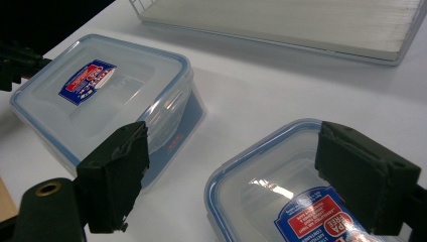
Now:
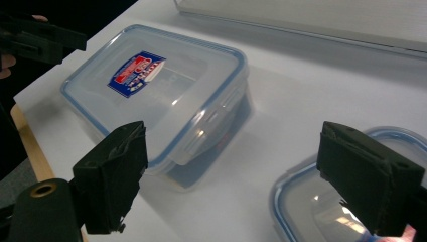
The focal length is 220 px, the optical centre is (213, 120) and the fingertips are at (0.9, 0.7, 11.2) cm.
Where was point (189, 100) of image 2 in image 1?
[135, 104]
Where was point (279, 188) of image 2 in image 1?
[213, 180]
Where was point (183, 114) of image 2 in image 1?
[129, 117]
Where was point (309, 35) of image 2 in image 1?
[257, 41]
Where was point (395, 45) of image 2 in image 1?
[328, 49]
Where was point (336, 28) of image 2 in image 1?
[280, 34]
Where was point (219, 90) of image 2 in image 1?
[163, 93]
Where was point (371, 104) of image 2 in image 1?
[306, 101]
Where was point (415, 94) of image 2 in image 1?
[342, 90]
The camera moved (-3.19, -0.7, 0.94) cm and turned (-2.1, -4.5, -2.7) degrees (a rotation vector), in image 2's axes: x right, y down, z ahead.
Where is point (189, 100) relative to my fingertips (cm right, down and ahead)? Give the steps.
In image 1: (135, 104)
Lens distortion: small
Corrected for the turn = (135, 104) rotated by (2.1, 4.5, 2.7) degrees = (155, 93)
Shift in x = 155 - 189 = -34 px
Pixels from centre = 155 - 213 = -58 px
Depth = (focal length * move right - pixels from centre * move ahead) / shift = (220 * (-3.19) - (-58) * 0.94) / (-34) = (-701.8 - (-54.52)) / (-34) = -647.28 / (-34) = 19.0 cm
Right of the camera = (x - centre x) * depth / focal length = (189 - 213) * 19.0 / 220 = -2.1 cm
Down from the camera = (y - centre y) * depth / focal length = (100 - 120) * 19.0 / 220 = -1.7 cm
Offset = (right, down, depth) - fingertips = (-2.1, -1.7, 19.0) - (0.9, 0.7, 11.2) = (-3.0, -2.4, 7.8) cm
Between the fingers? no
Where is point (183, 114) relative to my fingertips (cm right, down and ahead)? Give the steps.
In image 1: (129, 117)
Lens distortion: small
Corrected for the turn = (129, 117) rotated by (2.1, 4.5, 2.7) degrees = (149, 106)
Shift in x = 149 - 183 = -34 px
Pixels from centre = 149 - 213 = -64 px
Depth = (focal length * move right - pixels from centre * move ahead) / shift = (220 * (-3.19) - (-64) * 0.94) / (-34) = (-701.8 - (-60.16)) / (-34) = -641.64 / (-34) = 18.9 cm
Right of the camera = (x - centre x) * depth / focal length = (183 - 213) * 18.9 / 220 = -2.6 cm
Down from the camera = (y - centre y) * depth / focal length = (114 - 120) * 18.9 / 220 = -0.5 cm
Offset = (right, down, depth) - fingertips = (-2.6, -0.5, 18.9) - (0.9, 0.7, 11.2) = (-3.5, -1.2, 7.7) cm
Between the fingers? no
